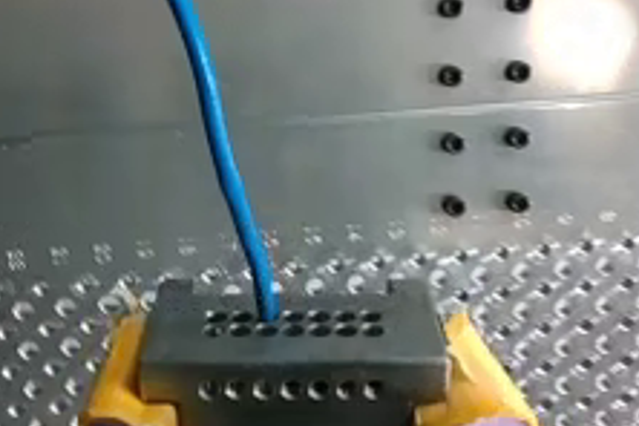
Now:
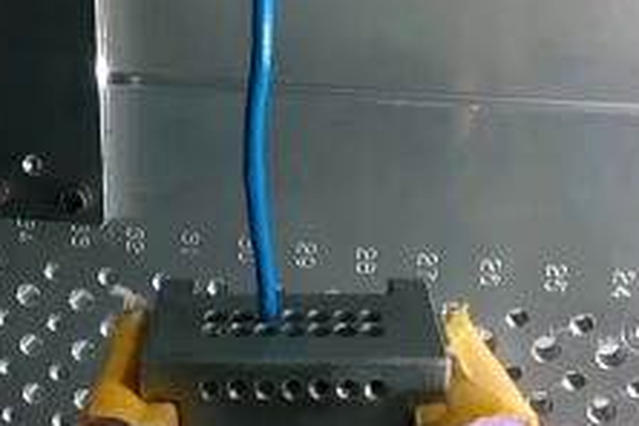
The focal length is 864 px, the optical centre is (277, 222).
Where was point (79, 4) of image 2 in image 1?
out of view
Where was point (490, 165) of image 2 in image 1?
out of view
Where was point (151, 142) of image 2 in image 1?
out of view
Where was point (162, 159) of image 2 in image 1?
out of view
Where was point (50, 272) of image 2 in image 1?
out of view
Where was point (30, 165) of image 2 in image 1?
out of view
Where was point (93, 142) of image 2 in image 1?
out of view
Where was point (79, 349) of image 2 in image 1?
out of view
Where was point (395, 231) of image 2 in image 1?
out of view
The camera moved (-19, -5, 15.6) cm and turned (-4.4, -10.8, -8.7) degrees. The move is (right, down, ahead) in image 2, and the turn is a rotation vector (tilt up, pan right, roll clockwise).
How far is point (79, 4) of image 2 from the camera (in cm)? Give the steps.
In image 1: out of view, so can't triangulate
Estimated depth ≈ 27.2 cm
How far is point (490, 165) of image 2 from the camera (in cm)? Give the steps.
In image 1: out of view, so can't triangulate
Estimated depth ≈ 26.8 cm
